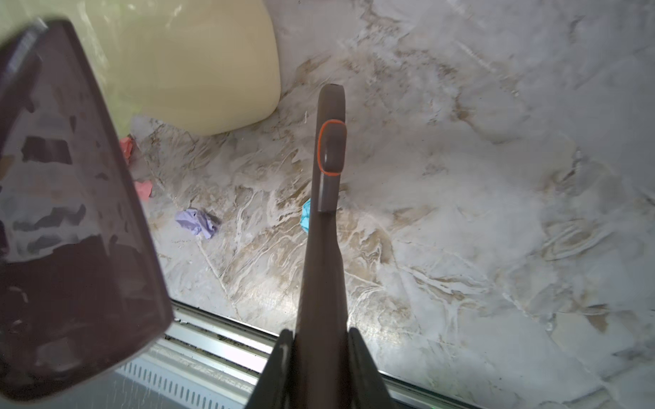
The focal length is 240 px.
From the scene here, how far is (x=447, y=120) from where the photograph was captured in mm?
322

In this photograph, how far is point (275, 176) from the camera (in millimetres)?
370

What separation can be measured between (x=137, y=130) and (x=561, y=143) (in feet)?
2.141

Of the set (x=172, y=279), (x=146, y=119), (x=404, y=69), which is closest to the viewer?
(x=404, y=69)

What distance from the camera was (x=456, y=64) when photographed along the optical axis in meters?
0.325

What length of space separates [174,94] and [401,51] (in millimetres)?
299

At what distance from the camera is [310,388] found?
0.070 meters

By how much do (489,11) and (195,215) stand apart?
19.77 inches

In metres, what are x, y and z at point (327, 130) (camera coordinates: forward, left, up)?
(0.140, 0.000, 0.040)

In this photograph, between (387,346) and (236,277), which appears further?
(236,277)

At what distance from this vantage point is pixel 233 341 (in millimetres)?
369

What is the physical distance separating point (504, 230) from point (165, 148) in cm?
53.4

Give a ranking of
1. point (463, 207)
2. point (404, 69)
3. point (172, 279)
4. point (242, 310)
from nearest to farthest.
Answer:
1. point (463, 207)
2. point (404, 69)
3. point (242, 310)
4. point (172, 279)

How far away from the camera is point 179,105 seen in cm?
28.0

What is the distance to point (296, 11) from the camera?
0.385 metres

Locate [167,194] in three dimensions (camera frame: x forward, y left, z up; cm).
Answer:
(41.3, 28.1, 1.6)

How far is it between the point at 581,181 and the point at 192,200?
534 mm

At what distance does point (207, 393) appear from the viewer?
0.364m

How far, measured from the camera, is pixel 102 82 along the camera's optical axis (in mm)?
169

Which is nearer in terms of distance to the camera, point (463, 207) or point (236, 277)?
point (463, 207)

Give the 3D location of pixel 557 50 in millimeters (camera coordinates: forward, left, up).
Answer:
(302, -278, 175)

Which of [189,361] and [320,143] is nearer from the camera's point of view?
[320,143]

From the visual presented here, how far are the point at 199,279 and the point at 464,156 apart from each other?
427 millimetres
